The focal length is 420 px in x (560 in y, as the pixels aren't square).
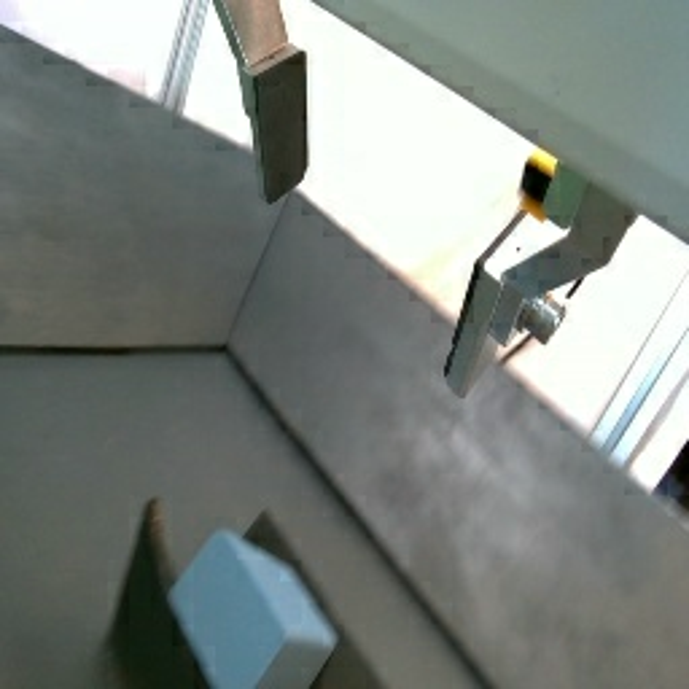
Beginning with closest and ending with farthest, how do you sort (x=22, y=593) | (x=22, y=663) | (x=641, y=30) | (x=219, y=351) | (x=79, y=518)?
(x=641, y=30)
(x=22, y=663)
(x=22, y=593)
(x=79, y=518)
(x=219, y=351)

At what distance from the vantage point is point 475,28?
0.066m

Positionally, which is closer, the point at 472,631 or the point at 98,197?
the point at 472,631

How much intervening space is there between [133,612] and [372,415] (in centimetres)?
27.6

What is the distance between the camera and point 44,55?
14.67 inches

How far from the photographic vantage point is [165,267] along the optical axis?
0.448 meters

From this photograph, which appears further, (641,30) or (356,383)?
(356,383)

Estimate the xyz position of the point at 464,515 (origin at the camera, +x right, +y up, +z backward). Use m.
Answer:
(0.119, -0.117, -0.391)

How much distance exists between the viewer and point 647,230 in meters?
0.471

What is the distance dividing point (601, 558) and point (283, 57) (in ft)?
1.301

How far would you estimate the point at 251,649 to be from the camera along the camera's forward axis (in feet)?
0.562

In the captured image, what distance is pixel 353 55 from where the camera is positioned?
69.3cm

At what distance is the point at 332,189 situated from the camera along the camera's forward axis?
70.3cm

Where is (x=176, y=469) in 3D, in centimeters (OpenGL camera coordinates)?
(-13.0, -7.4, -34.1)

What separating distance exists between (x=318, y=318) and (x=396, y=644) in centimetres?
28.0

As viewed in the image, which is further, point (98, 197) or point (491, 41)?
point (98, 197)

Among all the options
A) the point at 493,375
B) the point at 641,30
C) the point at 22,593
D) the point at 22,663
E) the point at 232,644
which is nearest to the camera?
the point at 641,30

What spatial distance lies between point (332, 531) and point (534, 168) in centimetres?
35.5

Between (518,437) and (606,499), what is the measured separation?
0.279 feet

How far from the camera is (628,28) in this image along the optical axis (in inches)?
2.11

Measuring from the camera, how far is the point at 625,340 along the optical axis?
0.476 m

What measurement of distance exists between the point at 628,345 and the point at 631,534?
178mm

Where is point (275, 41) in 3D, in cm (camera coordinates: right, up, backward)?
(-1.9, 7.2, -13.2)
